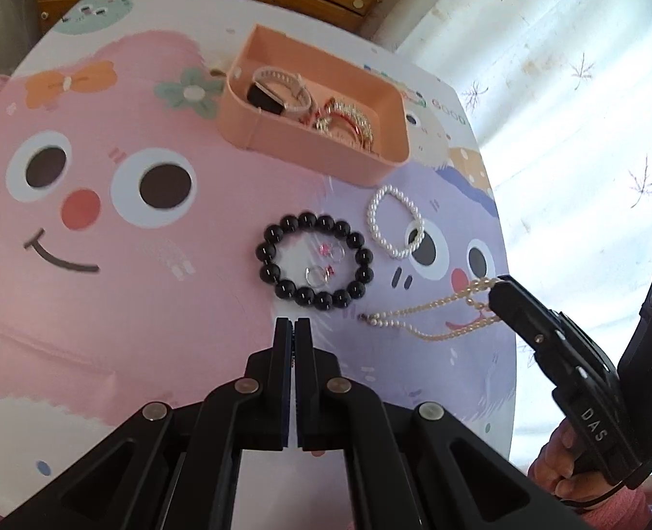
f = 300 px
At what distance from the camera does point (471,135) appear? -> About 0.445 m
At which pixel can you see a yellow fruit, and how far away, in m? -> Not found
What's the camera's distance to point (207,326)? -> About 0.189 m
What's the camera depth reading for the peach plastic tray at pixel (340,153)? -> About 0.237 m
